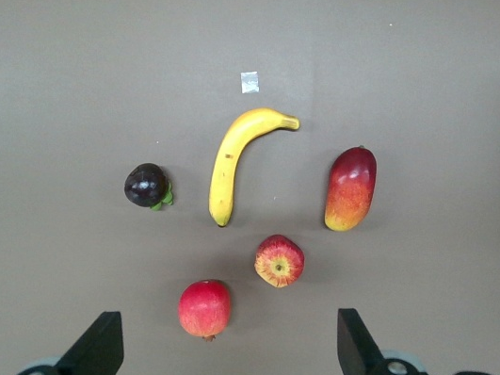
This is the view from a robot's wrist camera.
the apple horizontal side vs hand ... right
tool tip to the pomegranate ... 36.4 cm
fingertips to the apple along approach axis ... 32.4 cm
